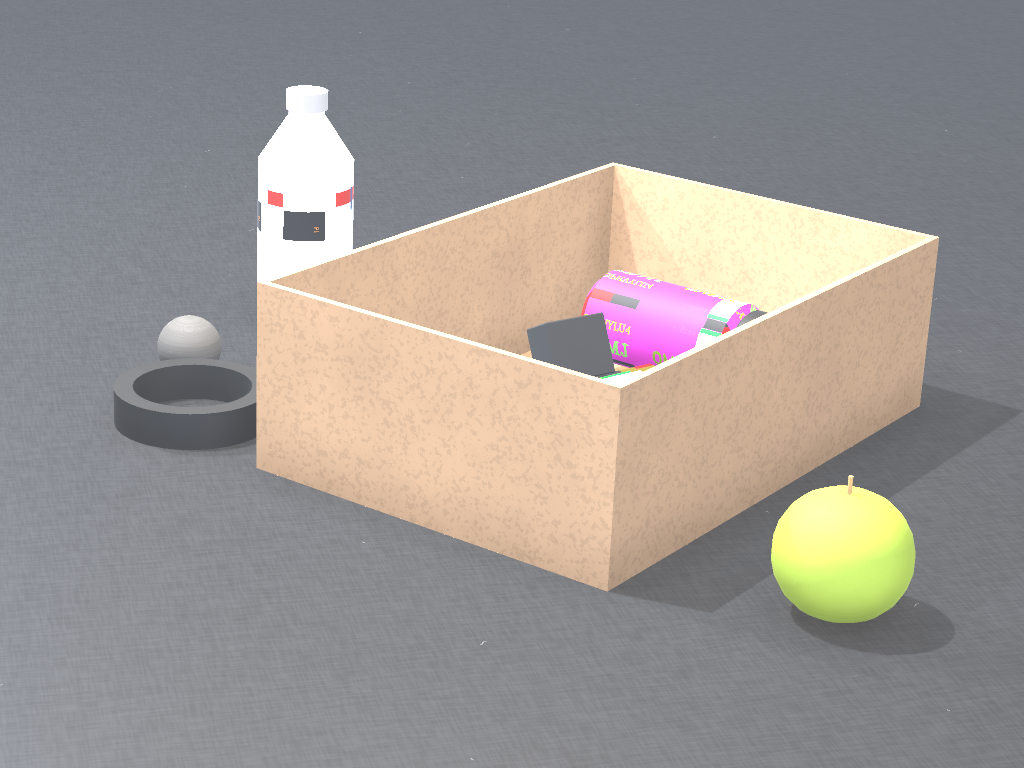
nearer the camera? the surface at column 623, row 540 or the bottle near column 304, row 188 Comparing the surface at column 623, row 540 with the bottle near column 304, row 188, the nearer to the camera is the surface at column 623, row 540.
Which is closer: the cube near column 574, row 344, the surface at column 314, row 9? Between the cube near column 574, row 344 and the surface at column 314, row 9, the one that comes first in depth is the cube near column 574, row 344.
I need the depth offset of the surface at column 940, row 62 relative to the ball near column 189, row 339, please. From the viewpoint, the surface at column 940, row 62 is farther than the ball near column 189, row 339 by approximately 1.07 metres.
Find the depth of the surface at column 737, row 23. Measured from the camera, the surface at column 737, row 23 is 2.72 metres away.
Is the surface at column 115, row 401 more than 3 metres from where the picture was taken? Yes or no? no
